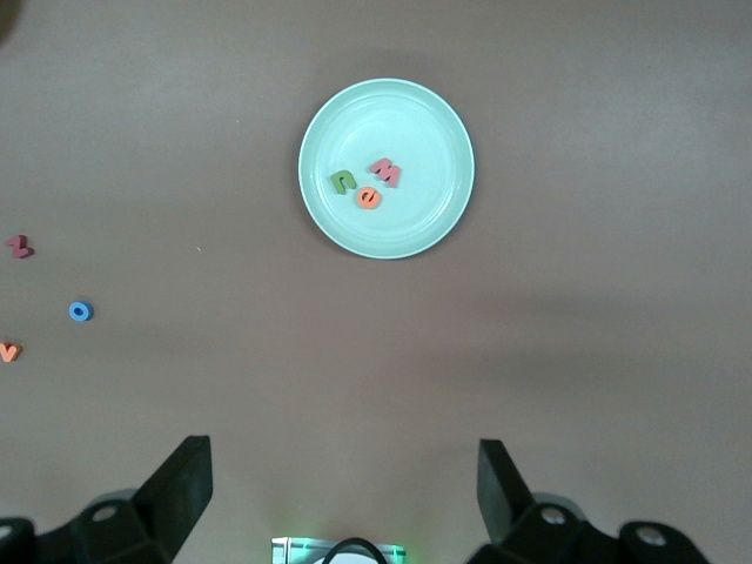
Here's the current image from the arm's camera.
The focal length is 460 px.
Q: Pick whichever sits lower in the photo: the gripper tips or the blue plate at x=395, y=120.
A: the gripper tips
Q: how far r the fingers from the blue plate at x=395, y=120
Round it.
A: 43 cm
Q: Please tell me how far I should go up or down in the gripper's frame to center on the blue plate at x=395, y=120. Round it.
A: up 20 cm
